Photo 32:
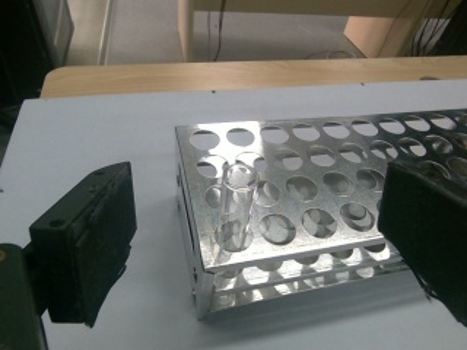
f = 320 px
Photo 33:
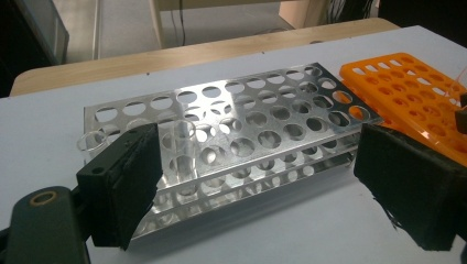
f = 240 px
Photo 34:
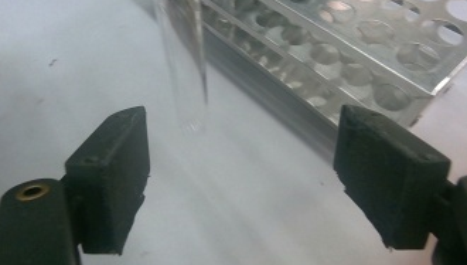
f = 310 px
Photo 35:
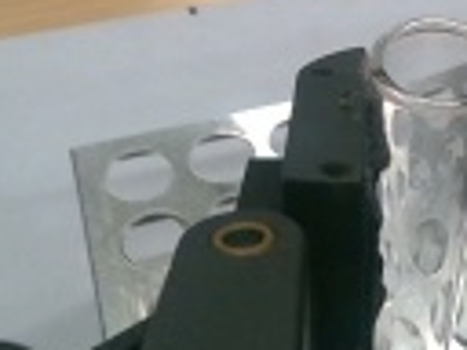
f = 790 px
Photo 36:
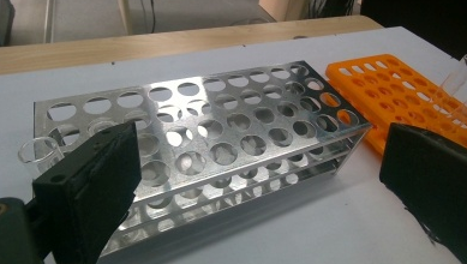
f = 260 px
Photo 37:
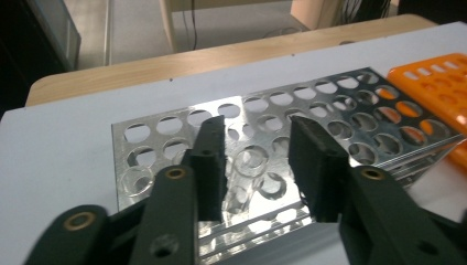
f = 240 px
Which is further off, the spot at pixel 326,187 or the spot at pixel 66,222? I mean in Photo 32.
The spot at pixel 326,187.
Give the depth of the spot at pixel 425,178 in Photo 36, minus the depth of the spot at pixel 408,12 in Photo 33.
-107.8 cm.
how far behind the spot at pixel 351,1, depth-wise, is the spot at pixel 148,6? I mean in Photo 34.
11.9 cm.
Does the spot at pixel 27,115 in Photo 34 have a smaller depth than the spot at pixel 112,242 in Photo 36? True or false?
False.
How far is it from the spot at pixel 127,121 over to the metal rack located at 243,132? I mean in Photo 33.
9.4 cm.
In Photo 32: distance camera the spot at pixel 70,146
28.6 cm.
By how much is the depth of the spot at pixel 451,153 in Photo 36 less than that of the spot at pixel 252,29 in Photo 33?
194.1 cm.
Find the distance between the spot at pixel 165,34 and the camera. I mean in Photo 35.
38.1 cm.
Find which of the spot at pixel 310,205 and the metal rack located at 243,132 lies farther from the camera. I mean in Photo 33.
The spot at pixel 310,205.
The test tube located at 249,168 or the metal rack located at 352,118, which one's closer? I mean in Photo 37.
The test tube.
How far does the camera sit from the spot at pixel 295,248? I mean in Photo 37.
19.0 cm.
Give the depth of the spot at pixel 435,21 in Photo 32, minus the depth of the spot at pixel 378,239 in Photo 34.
148.2 cm.
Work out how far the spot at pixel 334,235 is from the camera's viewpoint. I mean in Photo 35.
8.2 cm.
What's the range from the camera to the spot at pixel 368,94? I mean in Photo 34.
17.3 cm.
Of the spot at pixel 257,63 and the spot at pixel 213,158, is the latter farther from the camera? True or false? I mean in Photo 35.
False.
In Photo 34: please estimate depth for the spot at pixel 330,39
16.1 cm.
